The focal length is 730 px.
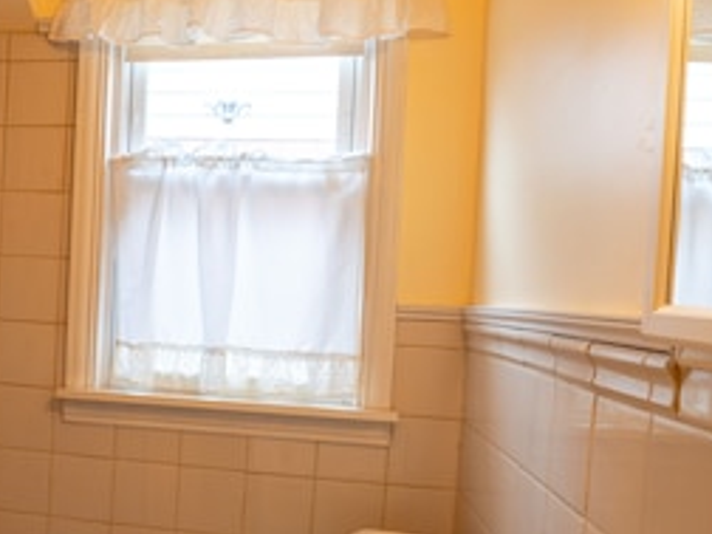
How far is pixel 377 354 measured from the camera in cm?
173

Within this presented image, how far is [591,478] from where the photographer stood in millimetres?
1013

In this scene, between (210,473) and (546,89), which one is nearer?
(546,89)

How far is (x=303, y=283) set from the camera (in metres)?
1.74

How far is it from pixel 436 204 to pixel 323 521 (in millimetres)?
762

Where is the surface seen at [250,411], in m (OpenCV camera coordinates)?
(-0.25, 0.33, 1.66)

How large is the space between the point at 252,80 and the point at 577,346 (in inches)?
40.8

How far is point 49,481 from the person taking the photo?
1611 mm

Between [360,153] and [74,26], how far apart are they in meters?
0.72

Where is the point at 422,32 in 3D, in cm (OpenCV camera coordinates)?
(12, -51, 176)

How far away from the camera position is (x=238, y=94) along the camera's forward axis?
1.78 m

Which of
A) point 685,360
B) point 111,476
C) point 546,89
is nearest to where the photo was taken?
point 685,360

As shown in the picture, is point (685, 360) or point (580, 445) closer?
point (685, 360)

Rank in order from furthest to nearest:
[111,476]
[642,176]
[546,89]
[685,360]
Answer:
[111,476] > [546,89] > [642,176] > [685,360]

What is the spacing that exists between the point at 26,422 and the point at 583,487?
47.9 inches

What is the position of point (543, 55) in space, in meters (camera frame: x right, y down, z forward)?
(0.28, -0.34, 1.39)

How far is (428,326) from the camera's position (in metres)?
1.75

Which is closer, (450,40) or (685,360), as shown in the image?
(685,360)

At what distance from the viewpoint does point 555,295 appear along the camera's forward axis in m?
1.24

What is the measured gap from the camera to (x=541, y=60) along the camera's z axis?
1.40 m

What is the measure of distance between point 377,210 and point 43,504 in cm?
106

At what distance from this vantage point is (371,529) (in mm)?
1683

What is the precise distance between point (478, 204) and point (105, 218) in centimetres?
84
